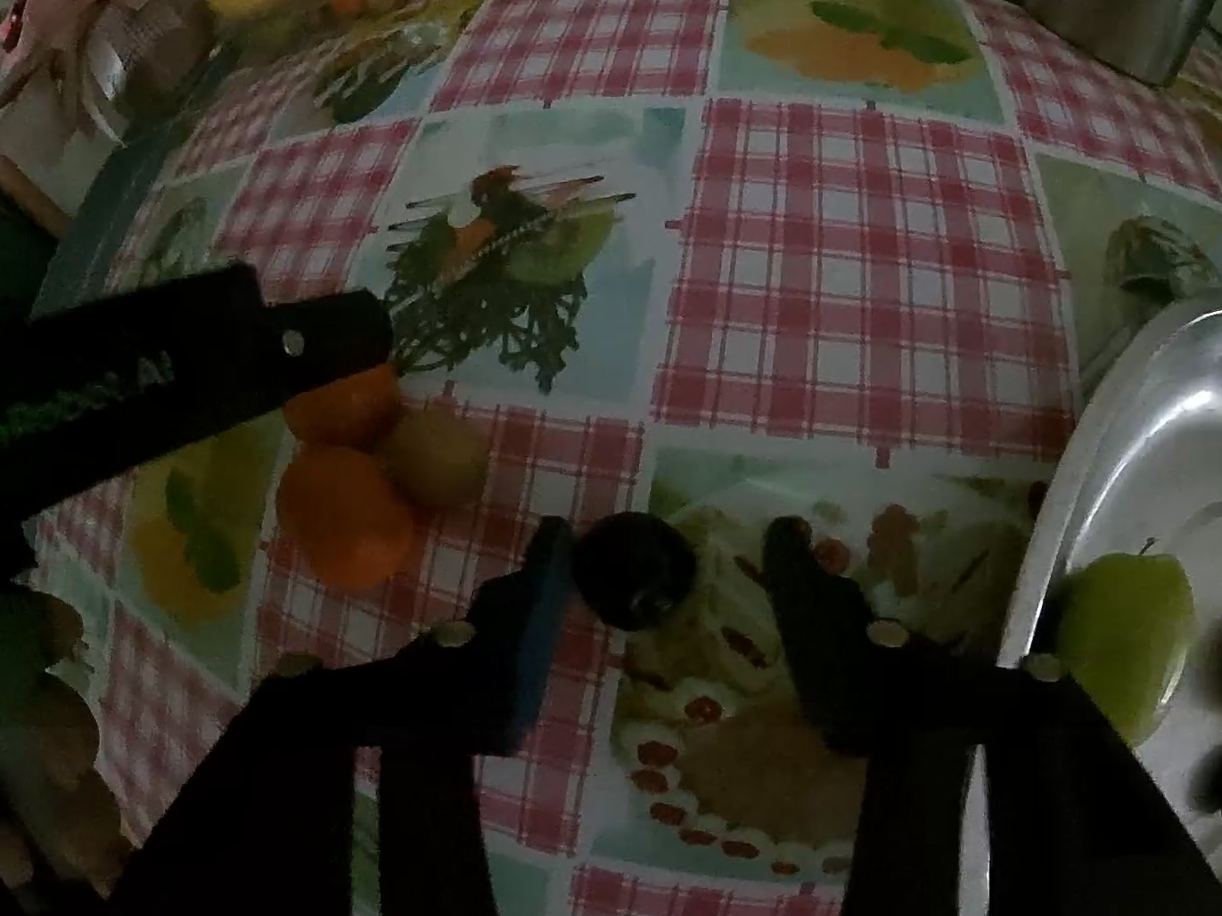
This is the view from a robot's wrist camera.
Given that the dark round fruit at (633, 568) won't move, must the green apple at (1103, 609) go left or right to reach it?

left

Is the 1.4 centimetres finger gap too small to fit the dark round fruit at (633, 568)? Yes or no?

yes

